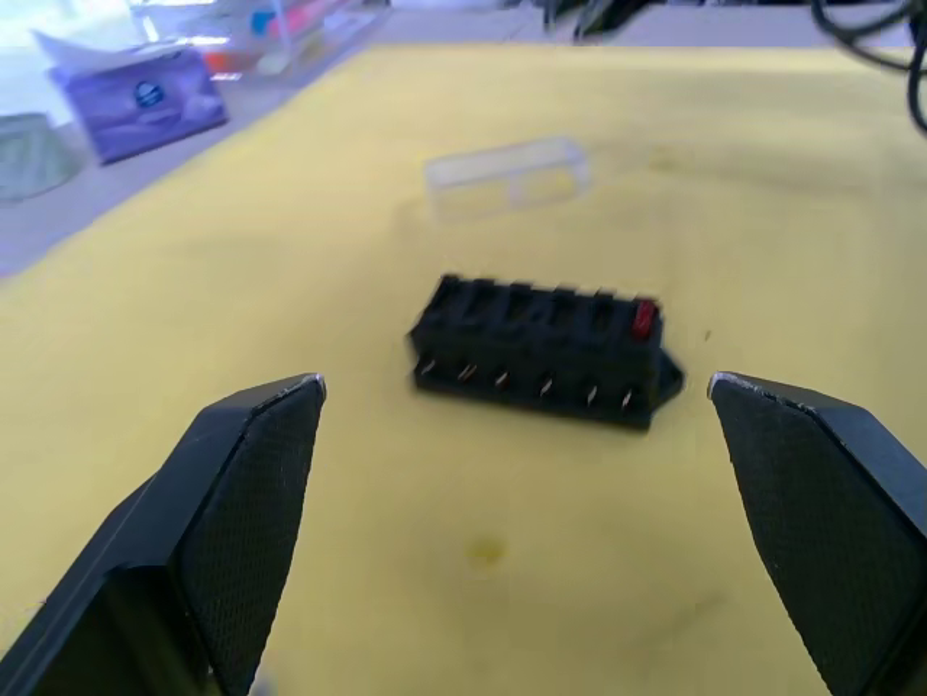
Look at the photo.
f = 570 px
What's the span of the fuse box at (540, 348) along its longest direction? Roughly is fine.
103 mm
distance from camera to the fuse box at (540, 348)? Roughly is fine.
204 mm
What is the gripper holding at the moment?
The gripper is not holding anything; its fingers are open.
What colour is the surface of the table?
The table surface is yellow.
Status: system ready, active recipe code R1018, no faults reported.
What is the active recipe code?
R1018
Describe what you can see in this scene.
A black block with a row of slots and metal terminals sits on a yellow tabletop between two dark gripper fingers, with a small red piece in one slot. Behind it is a clear plastic cover. In the blurry background there are a purple packet, a clear container and some dark cables.
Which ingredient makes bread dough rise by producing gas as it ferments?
Yeast
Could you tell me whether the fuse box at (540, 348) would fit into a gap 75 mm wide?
yes
